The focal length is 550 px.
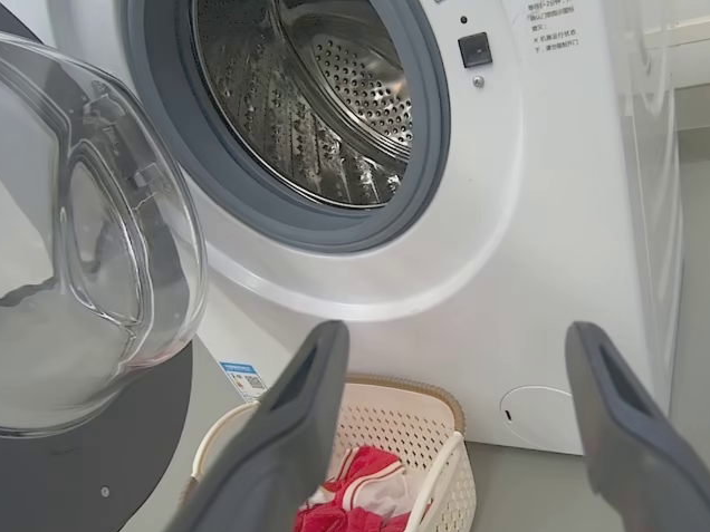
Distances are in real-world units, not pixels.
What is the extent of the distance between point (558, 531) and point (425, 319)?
24.9cm

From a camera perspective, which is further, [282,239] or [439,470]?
[282,239]

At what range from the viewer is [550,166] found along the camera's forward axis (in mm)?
379

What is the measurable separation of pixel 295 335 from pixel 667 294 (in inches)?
16.21

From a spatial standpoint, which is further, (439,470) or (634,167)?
(439,470)

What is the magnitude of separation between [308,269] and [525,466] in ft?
1.070

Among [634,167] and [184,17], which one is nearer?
[634,167]

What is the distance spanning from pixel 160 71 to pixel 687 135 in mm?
903

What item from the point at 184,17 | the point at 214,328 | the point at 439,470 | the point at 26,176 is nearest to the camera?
the point at 26,176

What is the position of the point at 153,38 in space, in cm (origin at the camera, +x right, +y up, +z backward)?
(-18.5, 21.2, -52.9)

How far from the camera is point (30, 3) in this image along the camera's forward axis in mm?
536

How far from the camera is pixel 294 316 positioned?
0.629 m

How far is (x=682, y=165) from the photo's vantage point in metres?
0.983

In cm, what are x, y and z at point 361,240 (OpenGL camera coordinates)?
(0.7, 2.5, -54.4)

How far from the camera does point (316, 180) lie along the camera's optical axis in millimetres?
666

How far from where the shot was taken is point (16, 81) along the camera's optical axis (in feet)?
1.168

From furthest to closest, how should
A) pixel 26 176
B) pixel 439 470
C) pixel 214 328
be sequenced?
pixel 214 328
pixel 439 470
pixel 26 176

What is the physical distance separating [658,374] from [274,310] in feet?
1.338

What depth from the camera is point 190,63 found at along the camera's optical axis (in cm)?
57.7

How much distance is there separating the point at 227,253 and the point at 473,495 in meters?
0.375

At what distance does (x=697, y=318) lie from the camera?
0.668m

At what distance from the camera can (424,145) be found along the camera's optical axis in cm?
43.8

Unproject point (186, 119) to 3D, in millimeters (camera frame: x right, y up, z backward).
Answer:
(-169, 149, -580)
